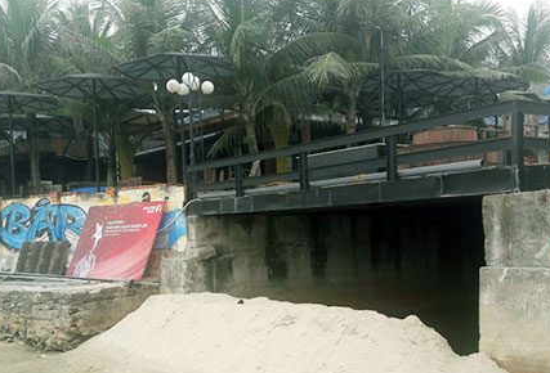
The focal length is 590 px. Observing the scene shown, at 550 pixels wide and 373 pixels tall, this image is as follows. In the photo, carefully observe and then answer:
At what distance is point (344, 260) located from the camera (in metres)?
12.4

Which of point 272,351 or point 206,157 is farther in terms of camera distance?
point 206,157

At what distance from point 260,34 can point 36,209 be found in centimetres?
775

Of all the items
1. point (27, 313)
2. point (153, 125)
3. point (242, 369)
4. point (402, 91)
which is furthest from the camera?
point (153, 125)

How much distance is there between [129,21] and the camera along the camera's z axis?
735 inches

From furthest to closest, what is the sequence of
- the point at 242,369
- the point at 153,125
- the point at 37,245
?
the point at 153,125, the point at 37,245, the point at 242,369

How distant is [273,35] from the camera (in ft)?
60.2

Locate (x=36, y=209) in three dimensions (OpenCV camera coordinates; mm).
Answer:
(-6271, 608, 15737)

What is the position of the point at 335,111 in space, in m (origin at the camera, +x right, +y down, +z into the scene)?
(2.13, -2.63, 20.73)

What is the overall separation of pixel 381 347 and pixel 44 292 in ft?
22.4

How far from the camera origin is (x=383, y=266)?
13.1 metres

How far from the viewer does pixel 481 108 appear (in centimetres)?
608

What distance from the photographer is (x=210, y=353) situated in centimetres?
805

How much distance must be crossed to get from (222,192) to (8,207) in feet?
28.9

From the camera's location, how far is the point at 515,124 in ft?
19.4

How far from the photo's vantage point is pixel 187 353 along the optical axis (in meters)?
8.32

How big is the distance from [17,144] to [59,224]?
1620 cm

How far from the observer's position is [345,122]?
20.3 meters

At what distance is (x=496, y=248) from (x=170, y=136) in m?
15.7

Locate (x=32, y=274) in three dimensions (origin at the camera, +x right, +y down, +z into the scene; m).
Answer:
(-5.66, 2.07, 13.89)

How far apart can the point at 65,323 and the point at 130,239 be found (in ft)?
8.05

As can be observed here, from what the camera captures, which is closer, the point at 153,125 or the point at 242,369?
the point at 242,369

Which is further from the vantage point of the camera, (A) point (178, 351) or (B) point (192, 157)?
(B) point (192, 157)
